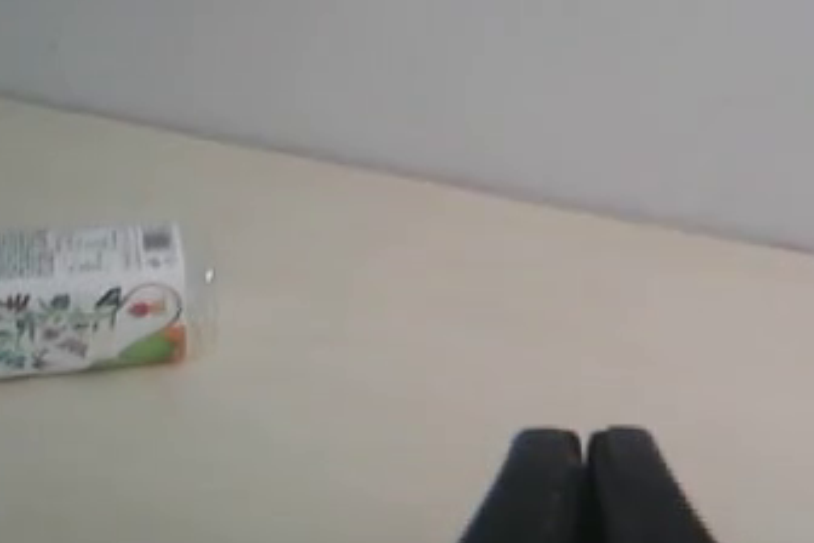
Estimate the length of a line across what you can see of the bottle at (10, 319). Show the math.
True size ≈ 6.7 cm
Opposite edges: (6, 231), (14, 376)
Size in pixels = sqrt((14 - 6)^2 + (376 - 231)^2) = 145 px
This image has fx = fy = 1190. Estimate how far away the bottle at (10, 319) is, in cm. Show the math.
Distance from the camera = focal length * true size / size in pixels = 1190 * 6.7 / 145 = 55.0 cm
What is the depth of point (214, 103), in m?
0.792
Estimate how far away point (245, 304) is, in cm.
64.5
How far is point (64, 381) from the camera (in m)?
0.571
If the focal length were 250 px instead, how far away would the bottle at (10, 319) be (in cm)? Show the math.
Distance from the camera = focal length * true size / size in pixels = 250 * 6.7 / 145 = 11.6 cm
